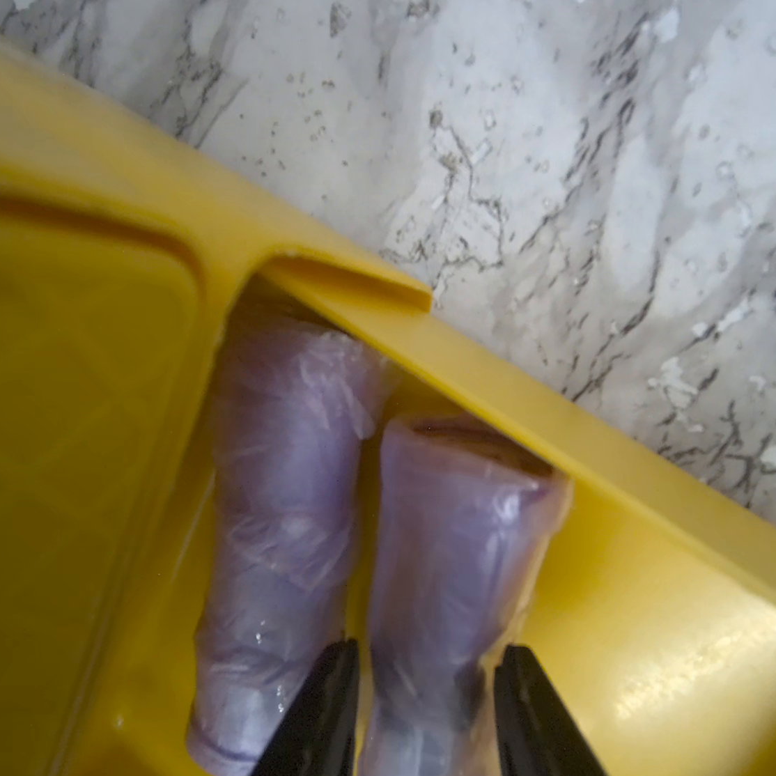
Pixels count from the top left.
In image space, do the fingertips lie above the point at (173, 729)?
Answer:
Yes.
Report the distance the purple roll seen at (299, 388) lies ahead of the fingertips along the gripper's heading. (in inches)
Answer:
0.8 in more.
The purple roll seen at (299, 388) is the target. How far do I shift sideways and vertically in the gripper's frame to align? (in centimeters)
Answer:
It's 2.4 cm to the left and 4.8 cm up.
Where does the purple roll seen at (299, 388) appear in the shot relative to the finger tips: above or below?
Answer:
In the shot, the purple roll seen at (299, 388) is above the finger tips.
